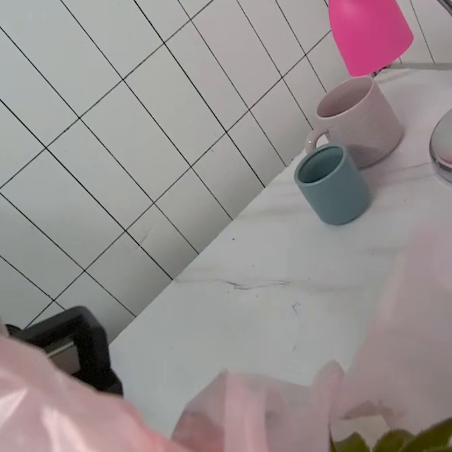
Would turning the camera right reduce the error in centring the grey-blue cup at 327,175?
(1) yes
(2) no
1
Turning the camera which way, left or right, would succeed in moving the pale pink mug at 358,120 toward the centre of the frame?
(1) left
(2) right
2
